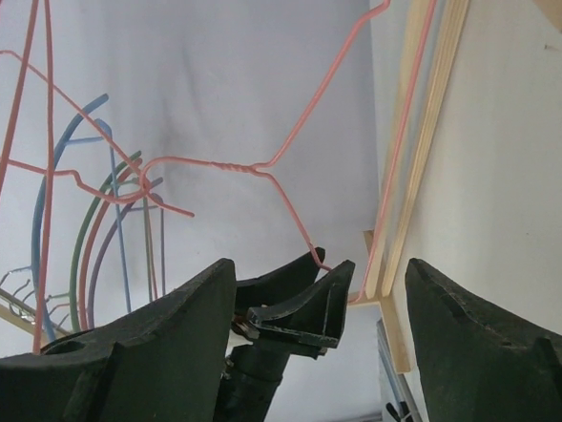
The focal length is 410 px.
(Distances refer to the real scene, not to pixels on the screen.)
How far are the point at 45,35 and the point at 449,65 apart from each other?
2.123 ft

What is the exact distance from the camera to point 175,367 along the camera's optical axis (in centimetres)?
8.9

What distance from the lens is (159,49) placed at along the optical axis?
0.701m

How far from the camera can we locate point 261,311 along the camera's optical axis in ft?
1.214

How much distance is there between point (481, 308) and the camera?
0.092 meters

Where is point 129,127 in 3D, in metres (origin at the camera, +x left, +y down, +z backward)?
(0.262, -0.145, -0.749)

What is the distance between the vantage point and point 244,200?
79.8 centimetres

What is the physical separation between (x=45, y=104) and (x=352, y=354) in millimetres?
789

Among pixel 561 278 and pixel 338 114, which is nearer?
pixel 561 278

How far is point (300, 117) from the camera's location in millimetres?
732

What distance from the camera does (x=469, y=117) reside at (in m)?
0.318

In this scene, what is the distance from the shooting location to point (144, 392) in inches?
2.94

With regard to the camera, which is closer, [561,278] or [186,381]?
[186,381]

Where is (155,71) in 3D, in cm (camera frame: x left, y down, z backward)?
(20.8, -23.3, -71.4)

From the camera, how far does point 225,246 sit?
83.3 centimetres

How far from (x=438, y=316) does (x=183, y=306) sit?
0.207ft

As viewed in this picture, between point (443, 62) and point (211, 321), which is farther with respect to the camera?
point (443, 62)

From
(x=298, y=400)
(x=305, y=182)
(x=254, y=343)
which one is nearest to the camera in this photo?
(x=254, y=343)

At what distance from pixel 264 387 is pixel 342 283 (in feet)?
0.410

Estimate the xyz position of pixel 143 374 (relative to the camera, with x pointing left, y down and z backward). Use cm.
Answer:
(2.4, 2.9, -7.4)

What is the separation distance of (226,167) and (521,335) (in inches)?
28.25

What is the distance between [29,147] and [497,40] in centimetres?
76.5

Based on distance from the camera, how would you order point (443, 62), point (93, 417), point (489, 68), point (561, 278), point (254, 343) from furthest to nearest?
point (254, 343), point (443, 62), point (489, 68), point (561, 278), point (93, 417)
